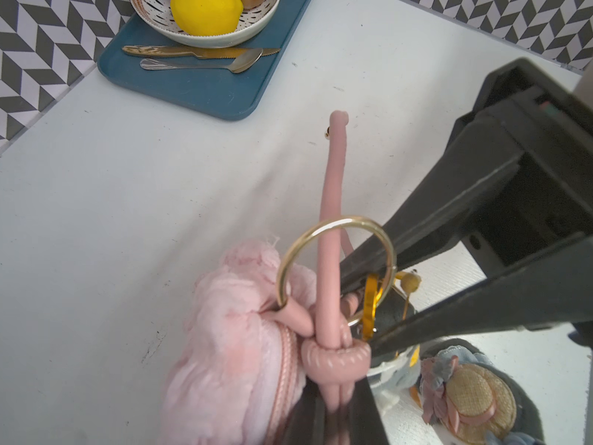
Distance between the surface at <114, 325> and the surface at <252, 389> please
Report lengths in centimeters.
25.7

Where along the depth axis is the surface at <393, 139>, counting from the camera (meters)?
0.323

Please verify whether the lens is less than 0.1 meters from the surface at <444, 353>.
no

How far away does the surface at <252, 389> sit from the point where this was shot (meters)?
0.067

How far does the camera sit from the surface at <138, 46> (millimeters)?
376

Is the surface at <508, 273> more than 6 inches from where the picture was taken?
no

